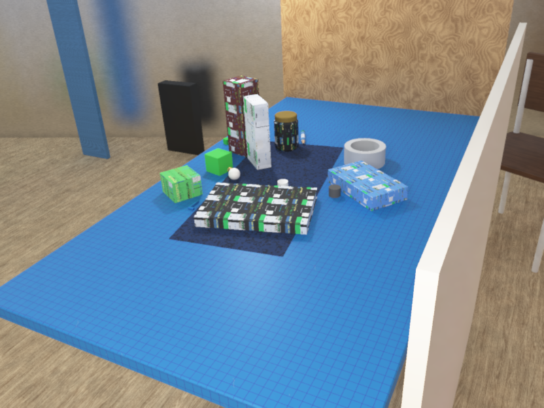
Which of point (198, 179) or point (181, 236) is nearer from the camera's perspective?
point (181, 236)

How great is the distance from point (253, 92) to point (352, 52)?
52.8 centimetres

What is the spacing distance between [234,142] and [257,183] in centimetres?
21.0

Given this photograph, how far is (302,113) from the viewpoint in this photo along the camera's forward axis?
175.2 centimetres

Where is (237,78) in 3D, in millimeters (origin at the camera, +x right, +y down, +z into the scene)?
(-94, -343, 1397)

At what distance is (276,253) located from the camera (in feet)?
3.309

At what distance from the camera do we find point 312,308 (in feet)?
2.825

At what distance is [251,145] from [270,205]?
11.35 inches

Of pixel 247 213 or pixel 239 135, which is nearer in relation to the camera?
pixel 247 213

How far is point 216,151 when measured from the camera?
4.440 feet

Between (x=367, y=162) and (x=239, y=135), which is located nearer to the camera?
(x=367, y=162)

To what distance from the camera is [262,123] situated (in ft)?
4.288

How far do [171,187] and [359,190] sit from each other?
17.19 inches

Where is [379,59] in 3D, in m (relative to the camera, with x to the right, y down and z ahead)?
(0.362, -0.485, 1.713)

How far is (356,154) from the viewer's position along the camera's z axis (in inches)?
51.77

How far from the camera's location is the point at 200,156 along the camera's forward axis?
57.52 inches

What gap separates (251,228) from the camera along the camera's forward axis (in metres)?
1.089
